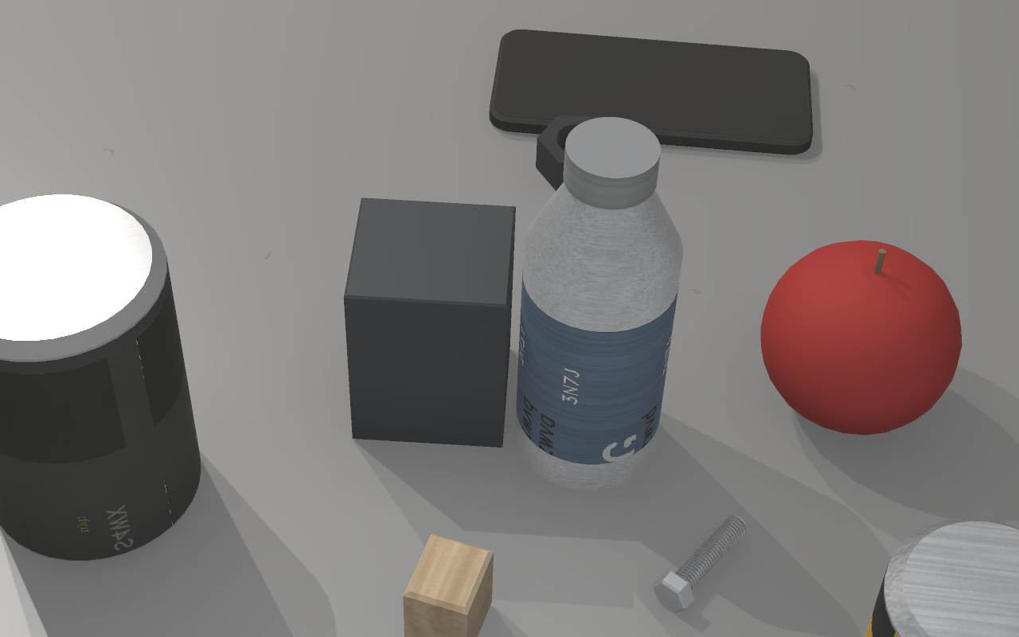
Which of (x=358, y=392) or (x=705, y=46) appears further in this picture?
(x=705, y=46)

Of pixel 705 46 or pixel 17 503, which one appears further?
pixel 705 46

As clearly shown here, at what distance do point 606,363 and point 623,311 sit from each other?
2.4 centimetres

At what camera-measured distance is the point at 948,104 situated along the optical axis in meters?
0.759

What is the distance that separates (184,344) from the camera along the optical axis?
0.639 m

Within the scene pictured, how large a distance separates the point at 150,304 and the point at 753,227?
289 mm

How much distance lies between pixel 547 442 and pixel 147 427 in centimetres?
14.1

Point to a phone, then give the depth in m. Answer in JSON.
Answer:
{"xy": [657, 89], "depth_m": 0.747}

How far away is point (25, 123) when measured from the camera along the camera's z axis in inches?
28.78

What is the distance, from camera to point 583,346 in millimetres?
541

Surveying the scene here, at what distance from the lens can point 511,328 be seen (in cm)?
65.0

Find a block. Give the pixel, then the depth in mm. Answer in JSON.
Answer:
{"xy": [430, 322], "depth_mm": 560}

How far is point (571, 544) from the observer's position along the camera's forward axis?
57.7 centimetres

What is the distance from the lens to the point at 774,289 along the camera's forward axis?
0.605 meters

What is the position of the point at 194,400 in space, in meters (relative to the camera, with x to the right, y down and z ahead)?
(-0.119, 0.031, 0.619)

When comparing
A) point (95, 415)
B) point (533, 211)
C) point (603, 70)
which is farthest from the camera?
point (603, 70)

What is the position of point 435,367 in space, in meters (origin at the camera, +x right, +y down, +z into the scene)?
(-0.026, 0.017, 0.577)

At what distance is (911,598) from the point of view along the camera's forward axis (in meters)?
0.403

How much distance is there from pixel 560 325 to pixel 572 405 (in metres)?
0.037
